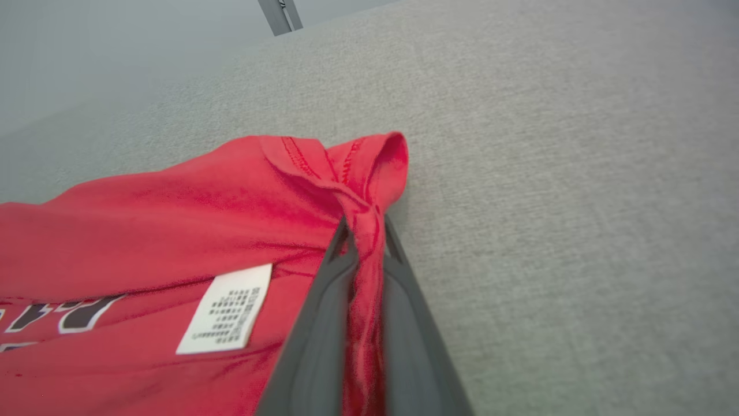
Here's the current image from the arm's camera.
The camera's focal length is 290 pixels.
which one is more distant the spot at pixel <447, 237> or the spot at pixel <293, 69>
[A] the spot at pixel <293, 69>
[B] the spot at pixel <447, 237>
A
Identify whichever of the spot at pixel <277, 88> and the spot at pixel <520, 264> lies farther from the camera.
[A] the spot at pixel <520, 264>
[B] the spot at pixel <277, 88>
B
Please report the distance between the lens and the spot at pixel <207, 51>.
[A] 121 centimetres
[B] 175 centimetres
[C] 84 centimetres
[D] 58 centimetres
D
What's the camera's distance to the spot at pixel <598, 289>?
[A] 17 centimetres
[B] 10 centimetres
B
